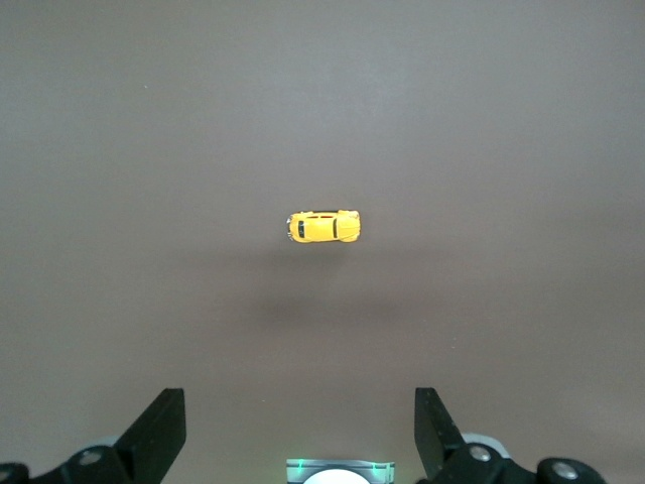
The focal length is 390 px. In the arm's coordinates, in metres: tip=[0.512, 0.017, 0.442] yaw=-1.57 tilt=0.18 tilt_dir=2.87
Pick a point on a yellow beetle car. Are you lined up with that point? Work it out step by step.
Yellow beetle car: at (320, 226)
Spot straight below the gripper: (332, 213)
Offset right in the image ~ -0.016 m
Offset up in the image ~ -0.016 m
Image right, in the arm's axes = (cos(yaw), sin(yaw)) = (cos(-1.57), sin(-1.57)) = (0.001, -1.000)
Image up, in the arm's axes = (-sin(yaw), cos(yaw)) = (1.000, 0.001)
Move = offset right * image right + offset up * image up = -0.016 * (0.001, -1.000) + (-0.016) * (1.000, 0.001) = (-0.016, 0.016) m
Target = tip + move = (0.512, 0.017) + (-0.016, 0.016) = (0.496, 0.033) m
Distance to move = sqrt((-0.016)**2 + 0.016**2) = 0.023 m
Lined up (within 0.02 m)? 0.023 >= 0.02, so no
